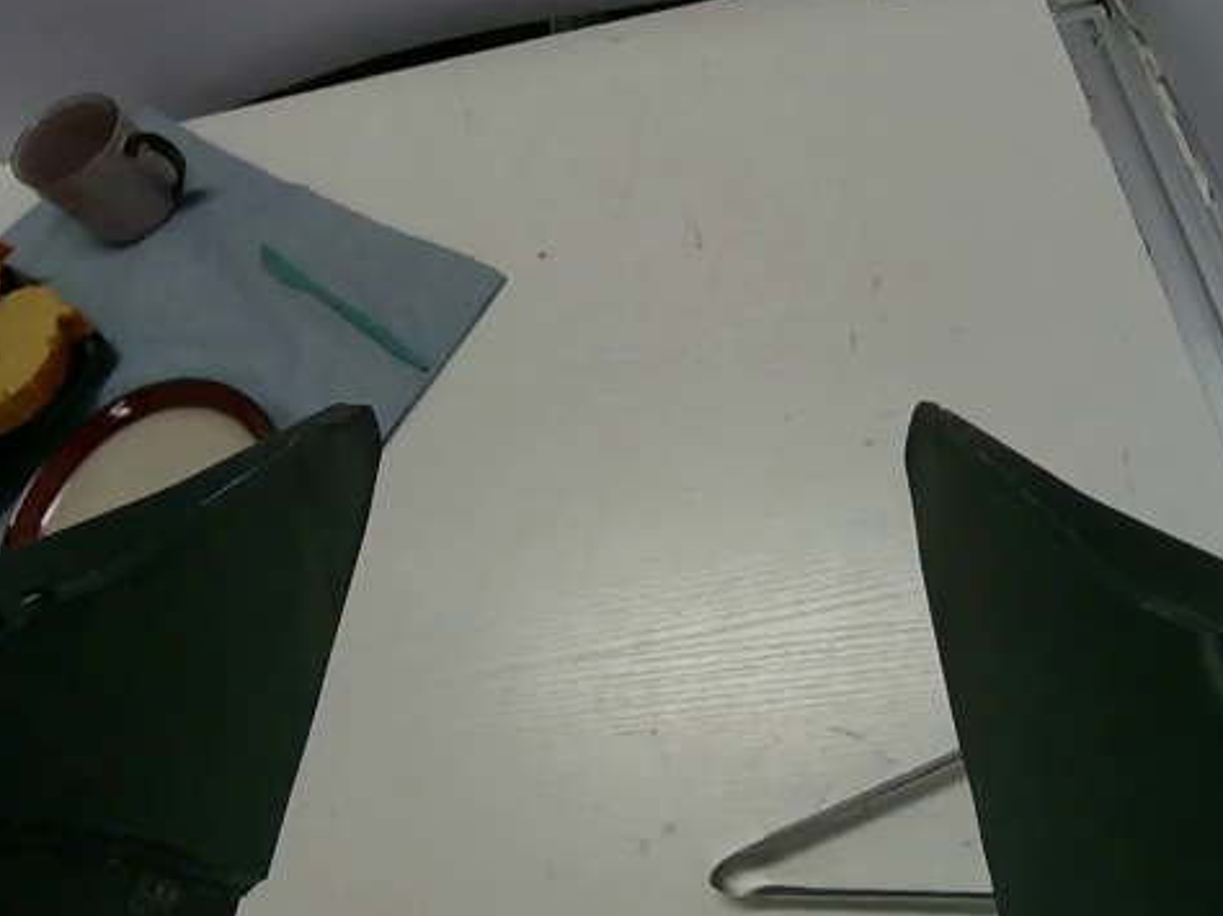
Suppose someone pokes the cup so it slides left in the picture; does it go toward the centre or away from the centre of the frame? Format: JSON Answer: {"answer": "away from the centre"}
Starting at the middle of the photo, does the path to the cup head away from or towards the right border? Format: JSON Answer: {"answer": "away from"}
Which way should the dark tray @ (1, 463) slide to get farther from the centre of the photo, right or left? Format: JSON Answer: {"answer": "left"}
